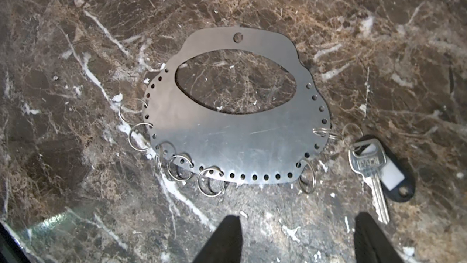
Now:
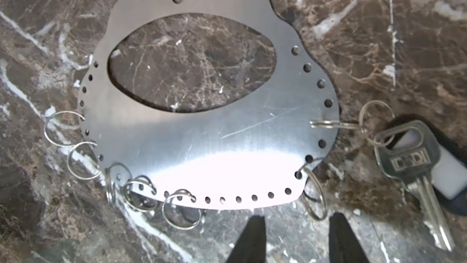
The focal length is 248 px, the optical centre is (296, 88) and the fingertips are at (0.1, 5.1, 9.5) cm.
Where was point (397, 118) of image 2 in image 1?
[364, 136]
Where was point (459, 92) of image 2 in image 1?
[400, 126]
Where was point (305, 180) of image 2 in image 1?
[302, 169]
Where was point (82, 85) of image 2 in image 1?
[152, 82]
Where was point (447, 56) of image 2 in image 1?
[395, 104]
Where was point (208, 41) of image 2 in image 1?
[252, 70]
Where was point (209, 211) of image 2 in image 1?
[230, 184]
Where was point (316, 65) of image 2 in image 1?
[320, 97]
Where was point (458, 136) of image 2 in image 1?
[398, 152]
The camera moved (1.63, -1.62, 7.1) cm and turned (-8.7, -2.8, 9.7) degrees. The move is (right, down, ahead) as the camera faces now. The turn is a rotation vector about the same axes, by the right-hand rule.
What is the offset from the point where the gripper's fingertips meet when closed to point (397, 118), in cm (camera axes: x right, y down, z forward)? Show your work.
In image 1: (364, 136)
Lens distortion: small, but non-square pixels can throw off triangulation
Depth ≈ 10.9 cm
Right of the camera = (x − centre x) × depth ÷ focal length = (397 − 296) × 10.9 ÷ 248 = 4.4 cm
Down from the camera = (y − centre y) × depth ÷ focal length = (118 − 88) × 10.9 ÷ 248 = 1.3 cm
Offset = (right, down, depth) − fingertips = (4.4, 1.3, 10.9) − (0.1, 5.1, 9.5) = (4.3, -3.8, 1.4) cm
Between the fingers? no
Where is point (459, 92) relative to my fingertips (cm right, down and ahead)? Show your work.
In image 1: (400, 126)
Lens distortion: small
Corrected for the turn = (400, 126) rotated by (8.7, 2.8, -9.7) degrees = (416, 69)
Shift in x = 416 − 459 = -43 px
Pixels from centre = 416 − 296 = 120 px
Depth = (focal length × move right − pixels from centre × move ahead) ÷ shift = (248 × 1.63 − 120 × 7.1) ÷ (-43) = (404.24 − 852) ÷ (-43) = -447.76 ÷ (-43) = 10.4 cm
Right of the camera = (x − centre x) × depth ÷ focal length = (459 − 296) × 10.4 ÷ 248 = 6.8 cm
Down from the camera = (y − centre y) × depth ÷ focal length = (92 − 88) × 10.4 ÷ 248 = 0.2 cm
Offset = (right, down, depth) − fingertips = (6.8, 0.2, 10.4) − (0.1, 5.1, 9.5) = (6.7, -4.9, 0.9) cm
Between the fingers? no
